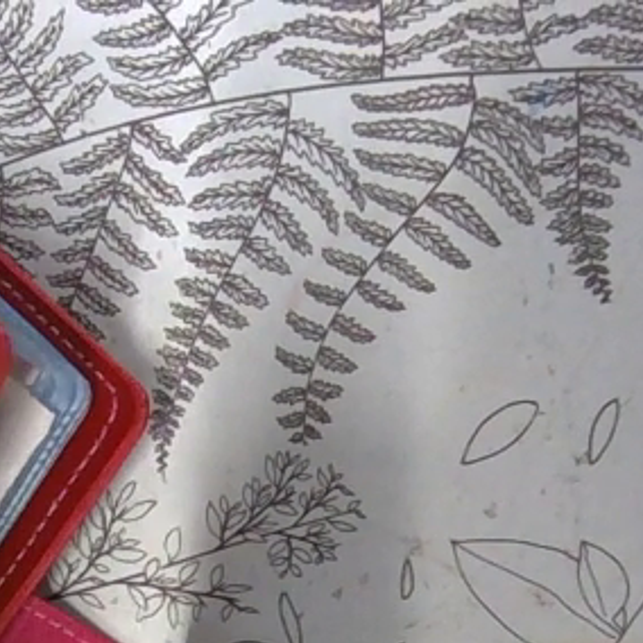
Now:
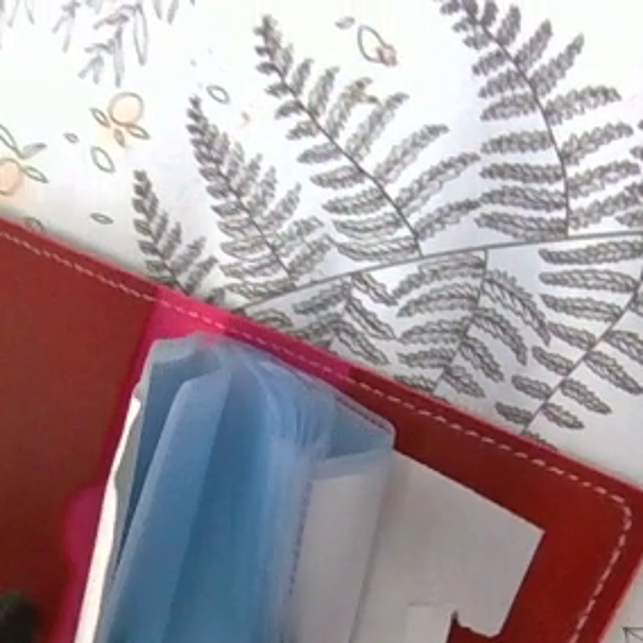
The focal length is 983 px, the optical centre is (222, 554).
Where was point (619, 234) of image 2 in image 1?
[442, 75]
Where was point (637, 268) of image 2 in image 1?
[463, 117]
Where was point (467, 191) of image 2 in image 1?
[266, 21]
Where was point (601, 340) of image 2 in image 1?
[423, 204]
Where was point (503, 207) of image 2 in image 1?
[309, 40]
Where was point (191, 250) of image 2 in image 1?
out of view
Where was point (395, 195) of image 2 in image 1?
[180, 25]
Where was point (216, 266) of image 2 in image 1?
out of view
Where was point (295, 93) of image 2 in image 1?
out of view
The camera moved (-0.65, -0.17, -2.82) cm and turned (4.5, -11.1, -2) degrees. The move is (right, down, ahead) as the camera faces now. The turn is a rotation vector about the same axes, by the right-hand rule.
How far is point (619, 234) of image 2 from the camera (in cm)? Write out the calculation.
In image 1: (442, 75)
Lens distortion: small
With the camera's turn undone = (442, 75) rotated by (-4.5, 11.1, 2) degrees = (658, 151)
Disparity in y = 151 - 234 = -83 px
Pixels from centre = 151 - 554 = -403 px
Depth = (focal length × move down - pixels from centre × move ahead) / disparity = (983 × (-0.17) - (-403) × (-2.82)) / (-83) = (-167.11 - 1136.46) / (-83) = -1303.57 / (-83) = 15.7 cm
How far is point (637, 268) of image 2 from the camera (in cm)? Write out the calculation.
In image 1: (463, 117)
Lens distortion: small
With the camera's turn undone = (463, 117) rotated by (-4.5, 11.1, 2) degrees = (681, 192)
Disparity in y = 192 - 268 = -76 px
Pixels from centre = 192 - 554 = -362 px
Depth = (focal length × move down - pixels from centre × move ahead) / disparity = (983 × (-0.17) - (-362) × (-2.82)) / (-76) = (-167.11 - 1020.84) / (-76) = -1187.95 / (-76) = 15.6 cm
